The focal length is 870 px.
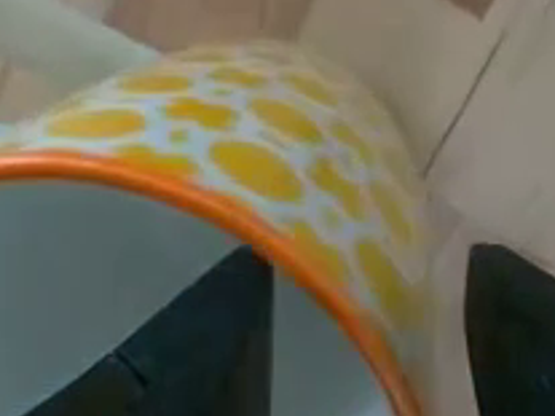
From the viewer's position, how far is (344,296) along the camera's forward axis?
95 millimetres

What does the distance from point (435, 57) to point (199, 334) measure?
0.402 ft

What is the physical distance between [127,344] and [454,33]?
0.127 m

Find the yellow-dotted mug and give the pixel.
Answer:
(202, 224)

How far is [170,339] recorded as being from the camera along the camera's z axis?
0.079 metres

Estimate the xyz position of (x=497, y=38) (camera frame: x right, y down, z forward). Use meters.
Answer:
(0.047, -0.036, 0.182)

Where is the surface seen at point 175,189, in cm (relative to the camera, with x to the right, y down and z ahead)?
(-1.1, -0.2, 9.4)

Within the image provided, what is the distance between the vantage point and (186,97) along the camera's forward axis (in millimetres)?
116

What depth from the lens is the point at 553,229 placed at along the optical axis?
0.643 feet

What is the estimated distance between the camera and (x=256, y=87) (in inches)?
4.98

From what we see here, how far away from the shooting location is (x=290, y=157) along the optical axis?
111 millimetres

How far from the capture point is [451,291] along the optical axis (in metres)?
0.208

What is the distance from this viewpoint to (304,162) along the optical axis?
0.112 metres

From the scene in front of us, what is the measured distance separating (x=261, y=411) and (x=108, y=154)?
33 mm
